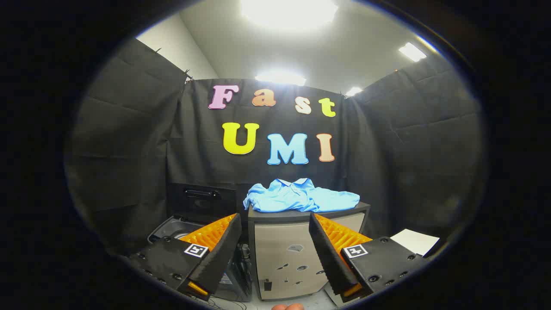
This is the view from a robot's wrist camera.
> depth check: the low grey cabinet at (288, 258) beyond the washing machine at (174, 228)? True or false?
False.
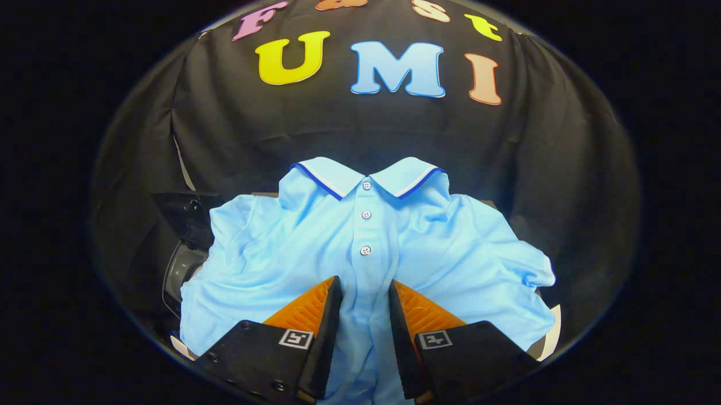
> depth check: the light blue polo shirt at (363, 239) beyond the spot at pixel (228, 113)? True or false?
False.
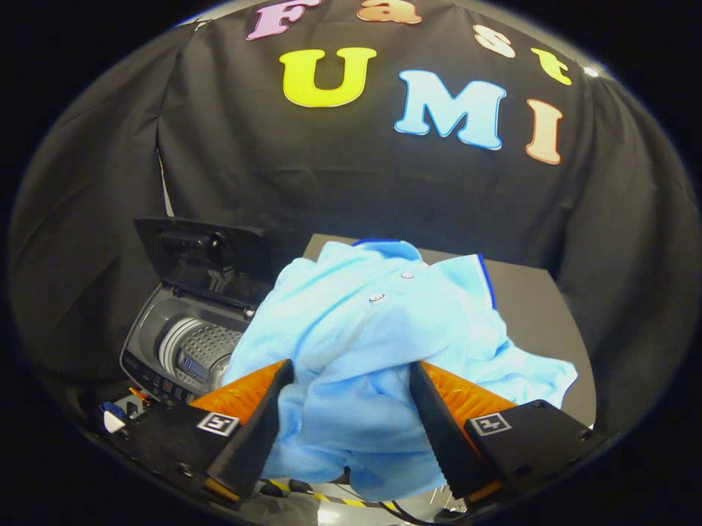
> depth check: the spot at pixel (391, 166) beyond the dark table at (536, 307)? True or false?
True.
